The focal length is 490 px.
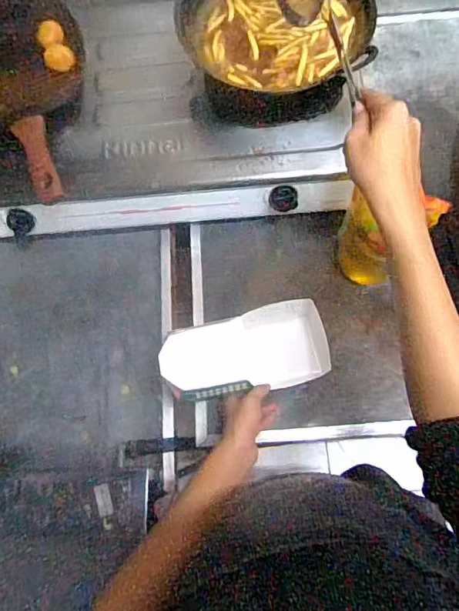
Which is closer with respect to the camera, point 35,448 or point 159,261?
point 35,448

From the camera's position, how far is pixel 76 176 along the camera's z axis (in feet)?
2.487

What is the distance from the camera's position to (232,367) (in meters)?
0.693

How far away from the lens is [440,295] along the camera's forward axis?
1.468 feet

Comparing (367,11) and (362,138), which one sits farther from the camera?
(367,11)

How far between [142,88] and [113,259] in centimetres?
28.5

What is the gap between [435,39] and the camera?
936 mm

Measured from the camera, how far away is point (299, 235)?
0.780 m

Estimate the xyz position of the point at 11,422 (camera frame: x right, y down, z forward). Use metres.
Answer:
(-0.325, 0.174, 0.723)

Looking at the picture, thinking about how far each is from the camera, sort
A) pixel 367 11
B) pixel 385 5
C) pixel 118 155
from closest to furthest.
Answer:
pixel 367 11, pixel 118 155, pixel 385 5

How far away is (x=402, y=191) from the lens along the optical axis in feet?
1.442

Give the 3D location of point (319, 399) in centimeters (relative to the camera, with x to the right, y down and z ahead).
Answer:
(13.3, 14.0, 72.2)

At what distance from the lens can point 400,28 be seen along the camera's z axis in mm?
949

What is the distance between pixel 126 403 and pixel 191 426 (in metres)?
0.110

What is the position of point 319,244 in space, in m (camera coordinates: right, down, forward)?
(0.144, -0.098, 0.774)

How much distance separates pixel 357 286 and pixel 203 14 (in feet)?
1.583

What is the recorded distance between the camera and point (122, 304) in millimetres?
821

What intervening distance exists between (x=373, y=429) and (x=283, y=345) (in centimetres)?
18.4

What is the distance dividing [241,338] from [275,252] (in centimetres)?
17.2

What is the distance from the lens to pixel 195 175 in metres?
0.777

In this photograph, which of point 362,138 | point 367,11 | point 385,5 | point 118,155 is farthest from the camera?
point 385,5

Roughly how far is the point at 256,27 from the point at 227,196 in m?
0.253
